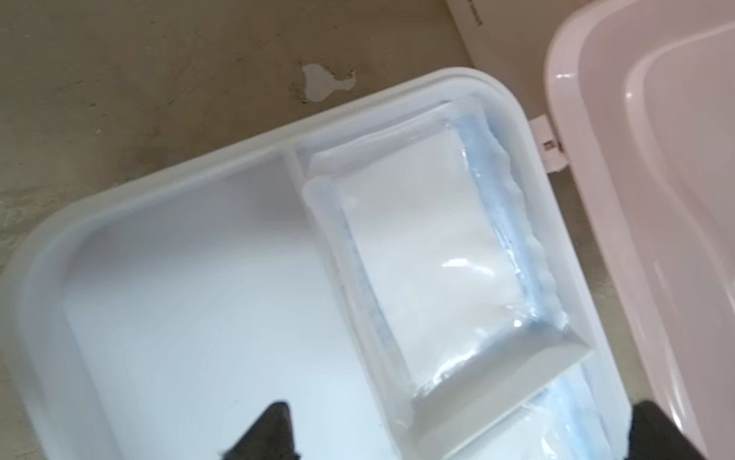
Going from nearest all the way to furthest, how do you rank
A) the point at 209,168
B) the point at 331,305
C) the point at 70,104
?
1. the point at 209,168
2. the point at 331,305
3. the point at 70,104

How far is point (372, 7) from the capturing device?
0.951 feet

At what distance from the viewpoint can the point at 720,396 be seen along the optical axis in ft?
0.579

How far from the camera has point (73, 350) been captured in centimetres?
16.2

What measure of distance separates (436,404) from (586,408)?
0.058m

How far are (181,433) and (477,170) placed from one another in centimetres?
12.3

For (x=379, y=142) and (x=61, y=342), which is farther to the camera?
(x=379, y=142)

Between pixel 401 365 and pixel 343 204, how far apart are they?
0.058 metres

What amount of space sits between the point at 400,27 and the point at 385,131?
0.137m

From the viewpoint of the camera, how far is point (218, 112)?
277 millimetres

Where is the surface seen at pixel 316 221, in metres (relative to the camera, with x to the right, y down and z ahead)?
(-0.016, -0.004, 0.179)

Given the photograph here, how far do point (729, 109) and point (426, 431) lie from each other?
0.145 m

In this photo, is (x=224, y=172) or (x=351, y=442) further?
(x=351, y=442)

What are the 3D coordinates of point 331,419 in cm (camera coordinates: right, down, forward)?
(-1.0, 5.7, 18.3)

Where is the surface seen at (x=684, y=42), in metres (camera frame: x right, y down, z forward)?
(0.105, -0.058, 0.145)

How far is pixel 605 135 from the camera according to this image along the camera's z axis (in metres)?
0.168

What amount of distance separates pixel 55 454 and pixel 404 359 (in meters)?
0.097

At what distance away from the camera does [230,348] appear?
177mm

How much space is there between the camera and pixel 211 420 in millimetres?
177

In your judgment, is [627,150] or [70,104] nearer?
[627,150]

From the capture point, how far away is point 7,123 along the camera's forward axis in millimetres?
262

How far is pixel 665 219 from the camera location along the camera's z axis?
6.58 inches

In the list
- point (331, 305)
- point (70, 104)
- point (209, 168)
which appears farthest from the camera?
point (70, 104)
